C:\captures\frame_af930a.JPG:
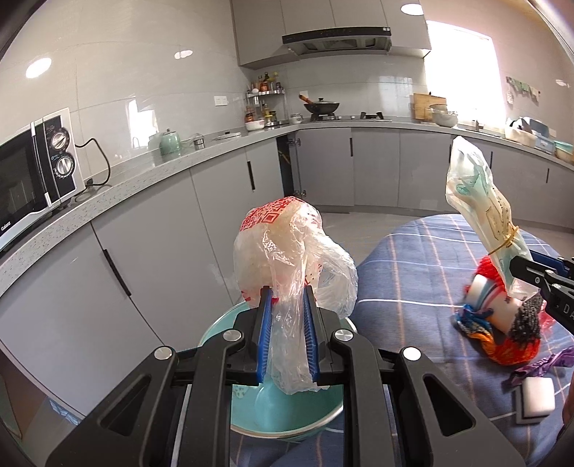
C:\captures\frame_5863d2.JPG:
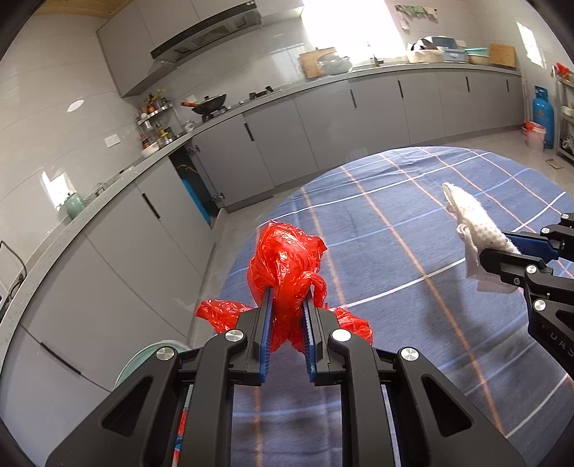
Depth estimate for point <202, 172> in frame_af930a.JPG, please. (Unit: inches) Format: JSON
{"answer_in": 29.8}
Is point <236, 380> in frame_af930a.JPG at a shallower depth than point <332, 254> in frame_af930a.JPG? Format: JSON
{"answer": true}
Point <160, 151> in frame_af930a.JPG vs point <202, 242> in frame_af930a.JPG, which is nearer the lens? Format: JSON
{"answer": "point <202, 242> in frame_af930a.JPG"}
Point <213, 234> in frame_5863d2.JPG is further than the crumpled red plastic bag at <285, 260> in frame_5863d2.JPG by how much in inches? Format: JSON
{"answer_in": 55.2}
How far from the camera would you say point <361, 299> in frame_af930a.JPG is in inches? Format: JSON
{"answer_in": 11.6}
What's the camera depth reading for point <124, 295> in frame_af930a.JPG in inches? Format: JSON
{"answer_in": 18.7}
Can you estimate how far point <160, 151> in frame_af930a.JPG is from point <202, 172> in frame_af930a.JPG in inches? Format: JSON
{"answer_in": 24.9}
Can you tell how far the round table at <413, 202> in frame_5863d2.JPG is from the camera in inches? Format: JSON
{"answer_in": 11.4}
